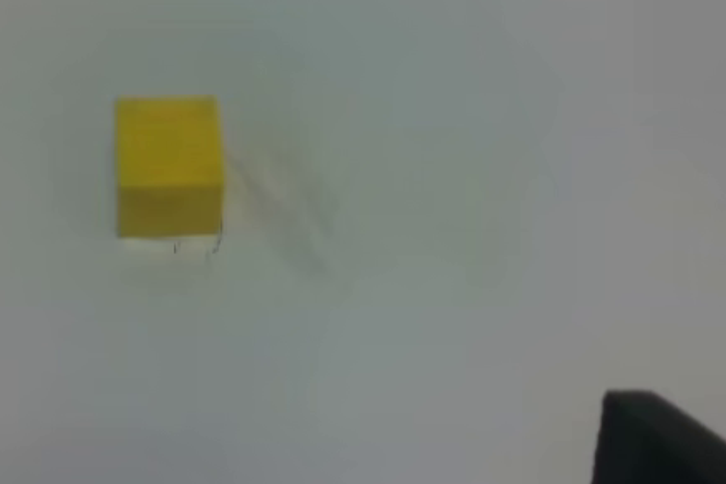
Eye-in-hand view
Looking at the gripper camera image, is the yellow cube @ (171, 153) narrower than 70 millimeters? Write 1 for yes and 0 for no.

1

With the gripper camera fixed, should the yellow cube @ (171, 153) be shifted right or left to centre it horizontally?

right

